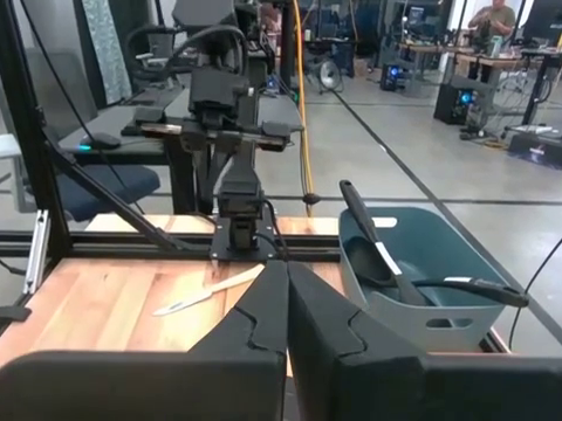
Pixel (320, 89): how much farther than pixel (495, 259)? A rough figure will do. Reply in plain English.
It's 441 centimeters farther away.
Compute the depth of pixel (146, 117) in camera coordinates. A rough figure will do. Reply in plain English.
Looks like 43 centimeters.
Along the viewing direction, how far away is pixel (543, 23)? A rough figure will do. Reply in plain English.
Maybe 409 centimeters.
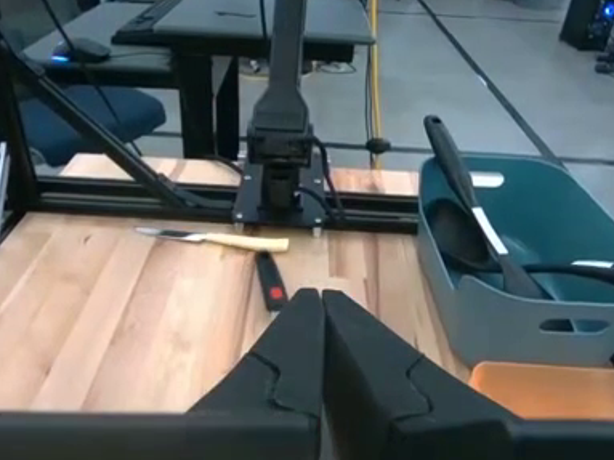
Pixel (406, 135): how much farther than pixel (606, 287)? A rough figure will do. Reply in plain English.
It's 260 centimeters farther away.
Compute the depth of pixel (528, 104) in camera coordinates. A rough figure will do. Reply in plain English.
Looks like 364 centimeters.
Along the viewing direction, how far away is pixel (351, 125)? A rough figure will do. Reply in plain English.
Maybe 317 centimeters.
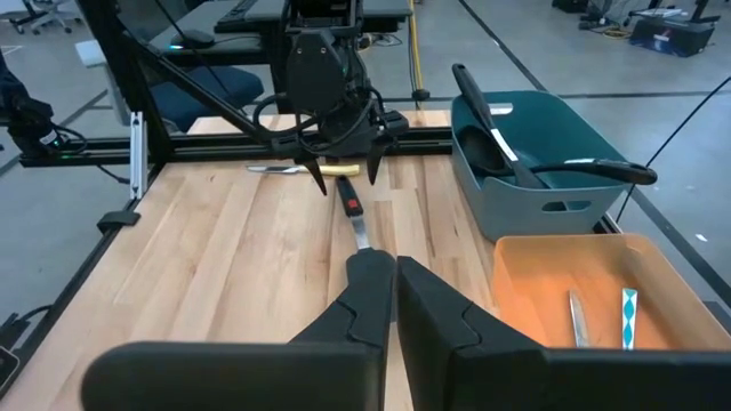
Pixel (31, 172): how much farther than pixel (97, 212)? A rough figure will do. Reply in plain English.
It's 30 centimeters farther away.
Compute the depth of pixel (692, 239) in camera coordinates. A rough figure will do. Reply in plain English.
Looks like 166 centimeters.
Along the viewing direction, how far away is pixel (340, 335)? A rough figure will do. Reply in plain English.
Maybe 6 centimeters.
